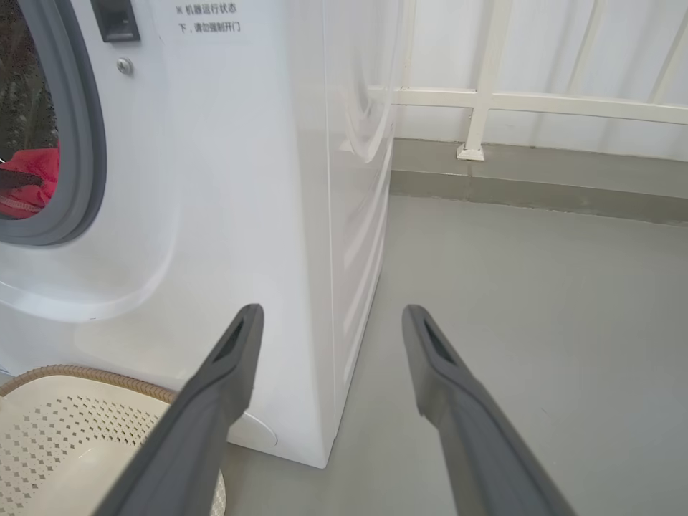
Along the viewing direction, how far away is pixel column 562, row 142? Measure in m. Just the number.
1.007
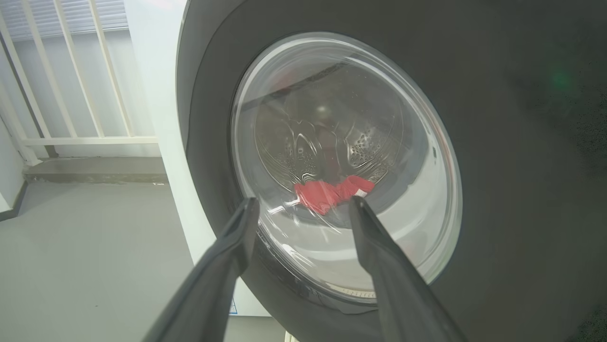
Along the viewing direction, how far away is pixel column 54, row 328? Measure in m. Just the number.
0.543
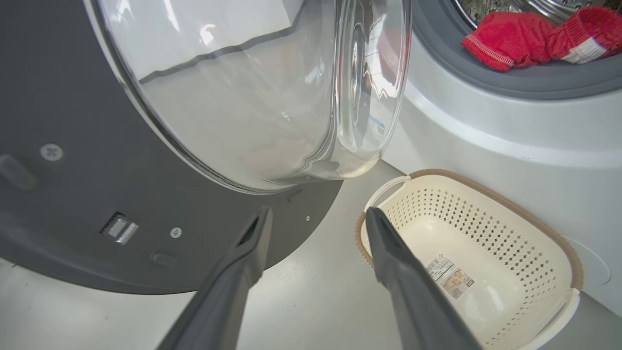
Along the viewing direction, how far away is pixel column 509, row 221? Measure in m. Just the number.
0.365
